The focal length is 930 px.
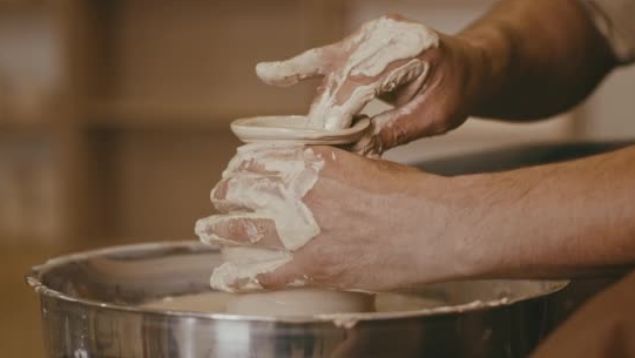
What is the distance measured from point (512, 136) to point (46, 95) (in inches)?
58.3

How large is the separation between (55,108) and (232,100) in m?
0.57

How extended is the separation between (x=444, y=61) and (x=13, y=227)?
7.97ft

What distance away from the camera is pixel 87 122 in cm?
301

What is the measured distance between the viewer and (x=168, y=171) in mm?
3278

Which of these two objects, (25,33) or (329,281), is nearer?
(329,281)

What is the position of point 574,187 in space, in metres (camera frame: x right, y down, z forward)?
(0.18, 0.01, 0.66)

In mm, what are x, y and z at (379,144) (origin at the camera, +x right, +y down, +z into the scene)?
(55, -30, 823)

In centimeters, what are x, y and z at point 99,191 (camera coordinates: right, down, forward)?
(-74, 4, 315)

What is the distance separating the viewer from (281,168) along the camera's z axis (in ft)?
2.37

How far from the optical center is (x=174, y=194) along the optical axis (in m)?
3.29

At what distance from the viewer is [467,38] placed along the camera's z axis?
1.02 metres

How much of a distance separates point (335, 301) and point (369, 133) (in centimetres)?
15

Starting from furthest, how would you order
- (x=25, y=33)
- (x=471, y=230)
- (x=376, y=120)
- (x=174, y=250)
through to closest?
(x=25, y=33) > (x=174, y=250) > (x=376, y=120) > (x=471, y=230)

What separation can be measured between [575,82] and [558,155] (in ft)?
0.47

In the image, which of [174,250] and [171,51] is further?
[171,51]

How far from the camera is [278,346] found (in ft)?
2.16

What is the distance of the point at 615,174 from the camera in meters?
0.66

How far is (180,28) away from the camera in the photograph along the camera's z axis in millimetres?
3200

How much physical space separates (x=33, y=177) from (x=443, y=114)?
2.40 m

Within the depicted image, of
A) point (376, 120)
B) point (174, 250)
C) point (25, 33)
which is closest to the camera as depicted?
point (376, 120)

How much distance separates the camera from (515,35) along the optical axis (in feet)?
3.58

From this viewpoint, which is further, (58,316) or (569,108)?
(569,108)
